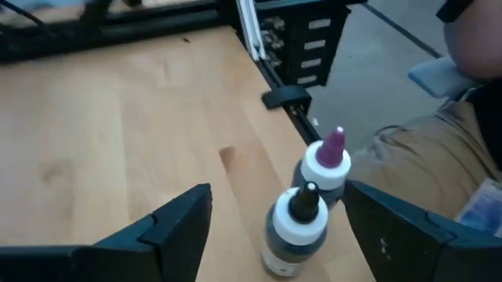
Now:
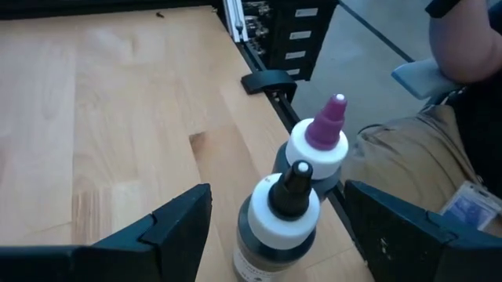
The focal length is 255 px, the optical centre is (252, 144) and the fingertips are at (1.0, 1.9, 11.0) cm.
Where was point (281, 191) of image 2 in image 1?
[297, 202]
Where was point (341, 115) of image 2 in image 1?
[342, 142]
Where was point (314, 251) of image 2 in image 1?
[331, 248]
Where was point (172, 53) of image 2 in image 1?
[199, 76]
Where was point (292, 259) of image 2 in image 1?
[309, 253]
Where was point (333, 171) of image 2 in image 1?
[339, 183]
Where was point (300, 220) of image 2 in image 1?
[313, 223]
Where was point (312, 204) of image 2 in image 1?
[321, 210]
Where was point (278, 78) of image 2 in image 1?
[295, 94]
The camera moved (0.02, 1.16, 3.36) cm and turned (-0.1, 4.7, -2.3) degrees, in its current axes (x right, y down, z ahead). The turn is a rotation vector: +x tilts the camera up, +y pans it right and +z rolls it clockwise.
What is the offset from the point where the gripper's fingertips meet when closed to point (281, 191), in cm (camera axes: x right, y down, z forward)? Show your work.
In image 1: (297, 202)
Lens distortion: small
Without the rotation = (297, 202) rotated by (0.1, -4.7, 2.3) degrees = (273, 202)
Parallax in y = 202 - 191 = 11 px
Pixels from centre = 202 - 144 = 58 px
Depth = (focal length * move down - pixels from centre * move ahead) / parallax = (255 * 1.16 - 58 * 3.36) / 11 = (295.8 - 194.88) / 11 = 100.92 / 11 = 9.2 cm
Right of the camera = (x - centre x) * depth / focal length = (281 - 252) * 9.2 / 255 = 1.0 cm
Down from the camera = (y - centre y) * depth / focal length = (191 - 144) * 9.2 / 255 = 1.7 cm
Offset = (right, down, depth) - fingertips = (1.0, 1.7, 9.2) - (1.0, 1.9, 11.0) = (0.0, -0.2, -1.8) cm
Between the fingers? yes
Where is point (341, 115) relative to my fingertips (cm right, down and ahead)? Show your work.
In image 1: (342, 142)
Lens distortion: small
Without the rotation = (342, 142) rotated by (0.1, -4.7, 2.3) degrees = (319, 145)
Parallax in y = 145 - 115 = 30 px
Pixels from centre = 145 - 144 = 1 px
Depth = (focal length * move down - pixels from centre * move ahead) / parallax = (255 * 1.16 - 1 * 3.36) / 30 = (295.8 - 3.36) / 30 = 292.44 / 30 = 9.7 cm
Right of the camera = (x - centre x) * depth / focal length = (341 - 252) * 9.7 / 255 = 3.4 cm
Down from the camera = (y - centre y) * depth / focal length = (115 - 144) * 9.7 / 255 = -1.1 cm
Offset = (right, down, depth) - fingertips = (3.4, -1.1, 9.7) - (1.0, 1.9, 11.0) = (2.4, -3.0, -1.3) cm
Between the fingers? no
